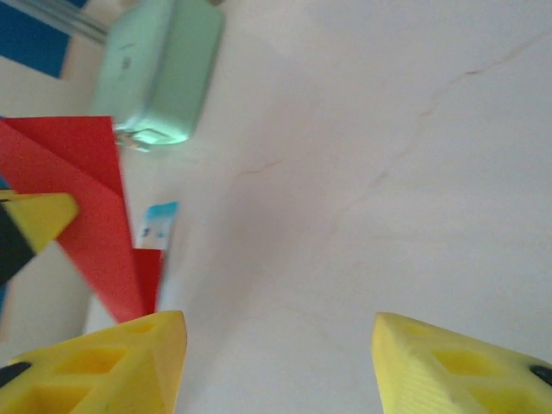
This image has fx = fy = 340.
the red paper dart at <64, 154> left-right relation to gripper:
left
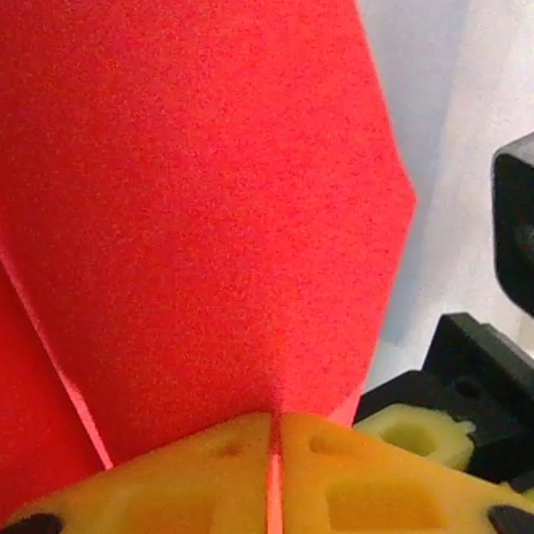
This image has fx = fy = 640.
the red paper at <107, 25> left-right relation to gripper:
left
